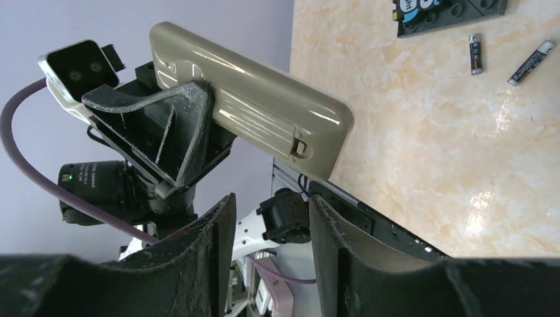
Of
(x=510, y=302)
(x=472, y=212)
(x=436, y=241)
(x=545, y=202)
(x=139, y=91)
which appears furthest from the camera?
(x=436, y=241)

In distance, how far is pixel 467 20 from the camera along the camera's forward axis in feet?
1.00

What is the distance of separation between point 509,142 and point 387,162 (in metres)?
0.17

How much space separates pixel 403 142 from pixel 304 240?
23.0cm

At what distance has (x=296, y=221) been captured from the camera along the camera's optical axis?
0.46 metres

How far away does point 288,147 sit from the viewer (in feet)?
0.48

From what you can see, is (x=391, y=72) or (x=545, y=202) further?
(x=391, y=72)

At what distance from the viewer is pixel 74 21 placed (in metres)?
0.55

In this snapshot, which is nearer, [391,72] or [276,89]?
[276,89]

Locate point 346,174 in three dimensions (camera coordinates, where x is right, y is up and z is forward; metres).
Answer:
(0.122, -0.026, 0.528)

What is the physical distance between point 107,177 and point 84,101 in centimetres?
8.7

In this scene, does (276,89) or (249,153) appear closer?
(276,89)

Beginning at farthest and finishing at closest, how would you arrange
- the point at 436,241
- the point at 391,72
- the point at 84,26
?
1. the point at 84,26
2. the point at 391,72
3. the point at 436,241

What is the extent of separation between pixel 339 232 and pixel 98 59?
0.25m

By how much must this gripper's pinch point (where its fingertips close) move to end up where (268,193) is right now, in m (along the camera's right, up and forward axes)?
(-0.031, -0.076, 0.699)

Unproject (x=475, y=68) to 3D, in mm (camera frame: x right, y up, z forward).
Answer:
(210, 99, 304)

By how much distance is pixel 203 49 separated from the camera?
152 millimetres

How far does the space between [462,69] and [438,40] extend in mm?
52

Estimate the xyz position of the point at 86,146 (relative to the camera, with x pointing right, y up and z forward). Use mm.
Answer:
(-424, 31, 621)

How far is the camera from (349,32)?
49.5 cm

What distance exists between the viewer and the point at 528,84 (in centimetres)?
26.8

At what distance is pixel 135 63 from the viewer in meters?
0.61

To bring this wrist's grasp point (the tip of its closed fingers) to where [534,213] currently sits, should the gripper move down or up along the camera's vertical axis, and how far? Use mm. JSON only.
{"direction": "down", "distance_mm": 30}

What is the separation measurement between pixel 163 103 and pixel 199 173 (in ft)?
0.18

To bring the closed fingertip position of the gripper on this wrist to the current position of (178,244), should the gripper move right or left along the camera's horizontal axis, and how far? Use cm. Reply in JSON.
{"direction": "left", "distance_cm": 2.5}

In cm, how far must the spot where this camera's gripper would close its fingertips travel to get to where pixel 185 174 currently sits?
7.4

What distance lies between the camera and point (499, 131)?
0.960ft
